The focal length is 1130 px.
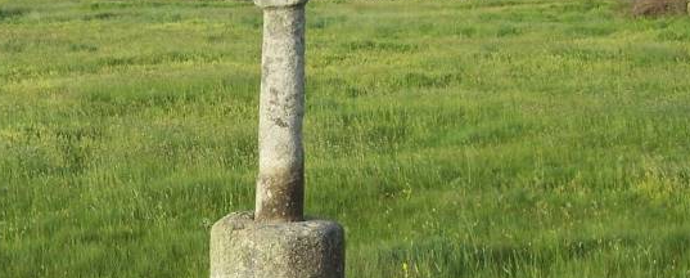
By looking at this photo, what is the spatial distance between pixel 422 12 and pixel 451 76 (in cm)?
2272

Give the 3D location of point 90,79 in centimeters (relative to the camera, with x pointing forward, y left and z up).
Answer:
(2029, 463, 110)

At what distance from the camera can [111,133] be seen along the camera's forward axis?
14113 mm

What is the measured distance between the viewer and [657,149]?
12705 mm

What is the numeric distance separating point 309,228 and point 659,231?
448cm

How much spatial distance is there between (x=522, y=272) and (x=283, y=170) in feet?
9.36

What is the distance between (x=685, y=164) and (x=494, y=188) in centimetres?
224

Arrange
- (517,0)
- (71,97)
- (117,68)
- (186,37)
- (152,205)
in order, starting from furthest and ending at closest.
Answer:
(517,0), (186,37), (117,68), (71,97), (152,205)

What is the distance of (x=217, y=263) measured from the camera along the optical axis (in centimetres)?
519

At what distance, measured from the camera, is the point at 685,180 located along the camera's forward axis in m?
10.9

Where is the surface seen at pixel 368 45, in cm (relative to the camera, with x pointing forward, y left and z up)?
(2765, -55, 226)

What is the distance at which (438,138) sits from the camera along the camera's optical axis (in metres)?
13.7

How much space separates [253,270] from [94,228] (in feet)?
14.7

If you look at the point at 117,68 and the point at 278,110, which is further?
the point at 117,68

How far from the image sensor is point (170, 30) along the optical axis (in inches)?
1379

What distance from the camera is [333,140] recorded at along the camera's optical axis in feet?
44.2

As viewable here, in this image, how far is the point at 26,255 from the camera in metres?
8.24

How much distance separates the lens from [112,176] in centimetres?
1117

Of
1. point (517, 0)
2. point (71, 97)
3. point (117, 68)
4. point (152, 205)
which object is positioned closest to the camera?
point (152, 205)

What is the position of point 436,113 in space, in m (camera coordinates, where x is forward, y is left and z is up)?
(15.28, -1.21, 0.33)

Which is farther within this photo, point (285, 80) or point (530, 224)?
point (530, 224)

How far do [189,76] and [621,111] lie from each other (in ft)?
26.7

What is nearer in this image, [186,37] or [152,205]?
[152,205]
